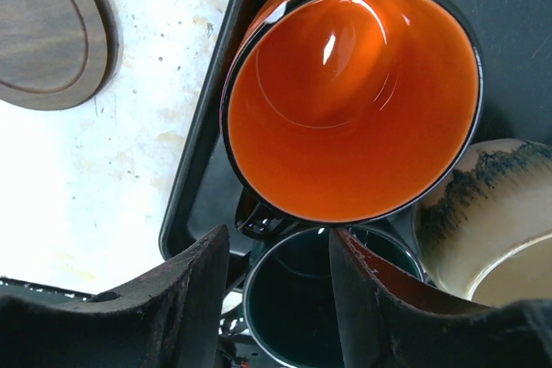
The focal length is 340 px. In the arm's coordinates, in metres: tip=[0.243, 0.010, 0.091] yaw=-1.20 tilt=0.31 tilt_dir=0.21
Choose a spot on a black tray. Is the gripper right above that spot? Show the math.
Black tray: at (546, 35)
Going straight down, the gripper lands at: (274, 151)
Gap right in the picture ≈ 0.148 m
Gap up in the picture ≈ 0.070 m
Picture right, in the arm's axes = (cos(yaw), sin(yaw)) = (cos(-1.20), sin(-1.20)) = (0.362, -0.932)
Picture up, in the arm's axes = (-sin(yaw), cos(yaw)) = (0.932, 0.362)
Move = gap right · picture right + gap up · picture up = 0.148 · (0.362, -0.932) + 0.070 · (0.932, 0.362) = (0.119, -0.113) m
New position = tip + move = (0.243, 0.010) + (0.119, -0.113) = (0.362, -0.103) m
Distance to move = √(0.119² + (-0.113)²) = 0.164 m
Lined up (within 0.02 m)? 0.164 ≥ 0.02, so no
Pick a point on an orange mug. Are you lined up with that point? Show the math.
Orange mug: at (349, 110)
Going straight down, the gripper lands at: (274, 151)
Gap right in the picture ≈ 0.041 m
Gap up in the picture ≈ 0.032 m
Picture right, in the arm's axes = (cos(yaw), sin(yaw)) = (cos(-1.20), sin(-1.20)) = (0.362, -0.932)
Picture up, in the arm's axes = (-sin(yaw), cos(yaw)) = (0.932, 0.362)
Move = gap right · picture right + gap up · picture up = 0.041 · (0.362, -0.932) + 0.032 · (0.932, 0.362) = (0.045, -0.027) m
New position = tip + move = (0.243, 0.010) + (0.045, -0.027) = (0.288, -0.017) m
Distance to move = √(0.045² + (-0.027)²) = 0.052 m
Lined up (within 0.02 m)? 0.052 ≥ 0.02, so no
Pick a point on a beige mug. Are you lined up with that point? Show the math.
Beige mug: at (516, 216)
Going straight down, the gripper lands at: (274, 151)
Gap right in the picture ≈ 0.104 m
Gap up in the picture ≈ 0.007 m (measured parallel to the ground, though from here the point appears below the landing spot)
Picture right, in the arm's axes = (cos(yaw), sin(yaw)) = (cos(-1.20), sin(-1.20)) = (0.362, -0.932)
Picture up, in the arm's axes = (-sin(yaw), cos(yaw)) = (0.932, 0.362)
Move = gap right · picture right + gap up · picture up = 0.104 · (0.362, -0.932) + 0.007 · (0.932, 0.362) = (0.044, -0.094) m
New position = tip + move = (0.243, 0.010) + (0.044, -0.094) = (0.287, -0.084) m
Distance to move = √(0.044² + (-0.094)²) = 0.104 m
Lined up (within 0.02 m)? 0.104 ≥ 0.02, so no
